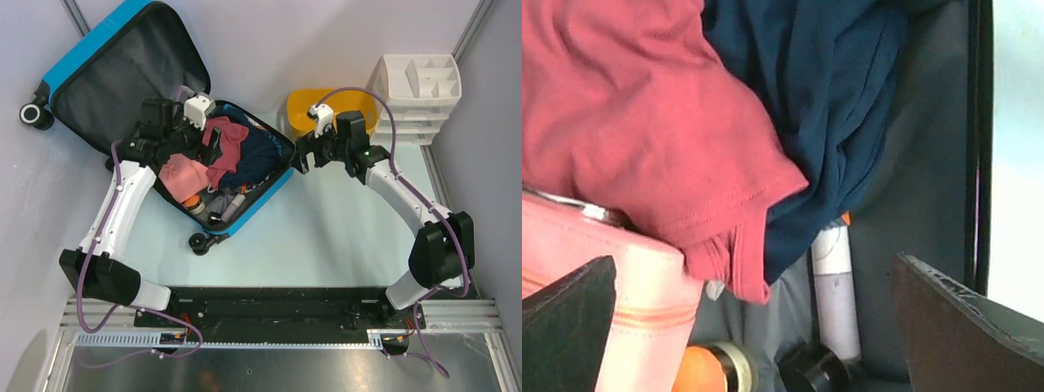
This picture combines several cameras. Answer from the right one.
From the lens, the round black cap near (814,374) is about 36.3 cm away.
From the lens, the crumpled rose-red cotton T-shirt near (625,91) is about 29.4 cm away.
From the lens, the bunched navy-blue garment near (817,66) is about 30.5 cm away.
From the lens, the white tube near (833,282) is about 38.9 cm away.
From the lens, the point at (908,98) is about 37.8 cm away.
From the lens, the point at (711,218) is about 28.7 cm away.
